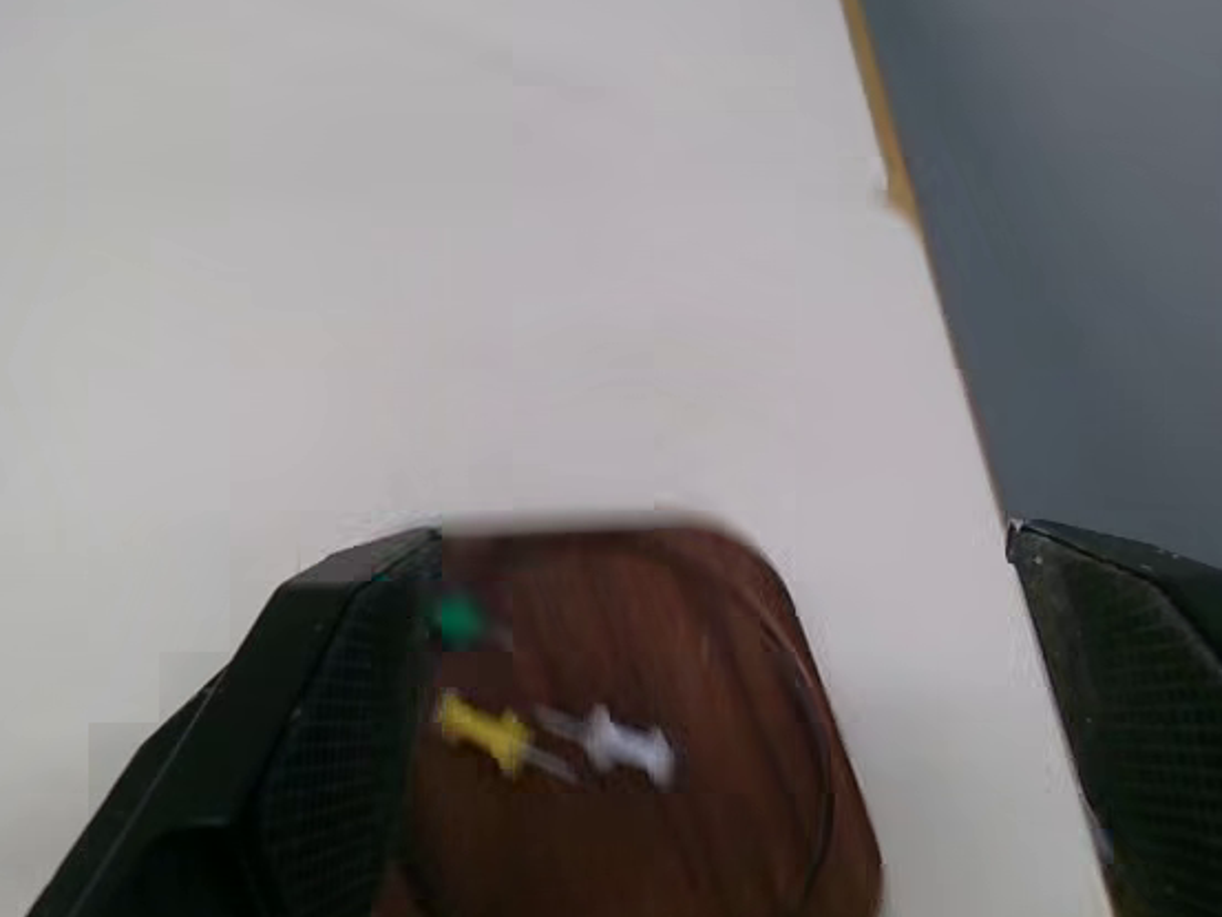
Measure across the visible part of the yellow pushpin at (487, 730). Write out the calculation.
True size ≈ 3.0 cm
Edges: (437, 701), (573, 780)
Size in pixels = √((573 − 437)² + (780 − 701)²) = 157 px
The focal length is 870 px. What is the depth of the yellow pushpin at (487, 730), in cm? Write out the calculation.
Depth = focal length × true size / size in pixels = 870 × 3.0 / 157 = 16.6 cm
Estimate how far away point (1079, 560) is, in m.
0.088
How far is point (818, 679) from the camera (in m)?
0.195
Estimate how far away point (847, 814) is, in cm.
18.4
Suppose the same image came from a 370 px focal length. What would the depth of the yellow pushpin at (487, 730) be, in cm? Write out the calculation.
Depth = focal length × true size / size in pixels = 370 × 3.0 / 157 = 7.1 cm
